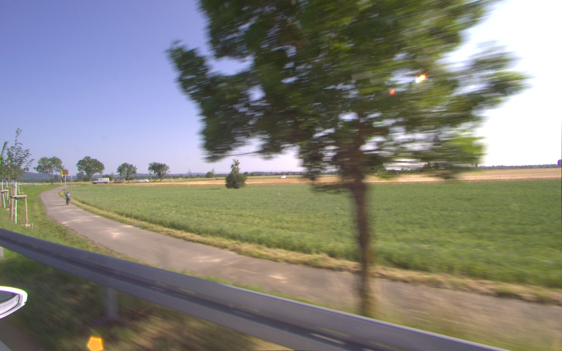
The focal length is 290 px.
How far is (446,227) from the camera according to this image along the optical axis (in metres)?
14.7

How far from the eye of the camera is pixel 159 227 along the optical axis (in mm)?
18189

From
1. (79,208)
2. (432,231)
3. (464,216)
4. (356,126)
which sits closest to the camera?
(356,126)

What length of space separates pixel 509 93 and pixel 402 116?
1107 mm

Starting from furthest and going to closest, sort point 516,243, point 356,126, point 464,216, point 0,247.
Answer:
point 464,216 → point 516,243 → point 0,247 → point 356,126

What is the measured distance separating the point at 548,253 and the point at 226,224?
46.7ft

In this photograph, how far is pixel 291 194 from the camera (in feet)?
130

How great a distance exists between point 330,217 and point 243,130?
627 inches

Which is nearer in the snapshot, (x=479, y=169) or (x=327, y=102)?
(x=327, y=102)

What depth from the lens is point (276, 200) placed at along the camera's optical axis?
99.2ft

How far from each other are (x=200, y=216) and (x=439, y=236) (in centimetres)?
1592

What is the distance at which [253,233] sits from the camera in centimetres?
1432

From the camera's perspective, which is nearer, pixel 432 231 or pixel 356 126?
pixel 356 126

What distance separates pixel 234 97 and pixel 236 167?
60.1 meters

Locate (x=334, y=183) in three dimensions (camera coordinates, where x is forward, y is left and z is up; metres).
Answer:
(5.11, -0.94, -0.05)

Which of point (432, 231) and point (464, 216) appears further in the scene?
point (464, 216)

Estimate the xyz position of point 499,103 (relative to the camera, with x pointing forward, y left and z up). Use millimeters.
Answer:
(2990, -2273, 771)

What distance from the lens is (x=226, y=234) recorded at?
15.4m

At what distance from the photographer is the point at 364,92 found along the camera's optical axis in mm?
2897

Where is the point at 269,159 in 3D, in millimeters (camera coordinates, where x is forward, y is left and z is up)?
(4482, 190, 323)

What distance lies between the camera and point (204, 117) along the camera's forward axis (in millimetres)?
3953

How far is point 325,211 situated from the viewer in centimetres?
2144

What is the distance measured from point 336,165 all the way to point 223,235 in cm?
1173
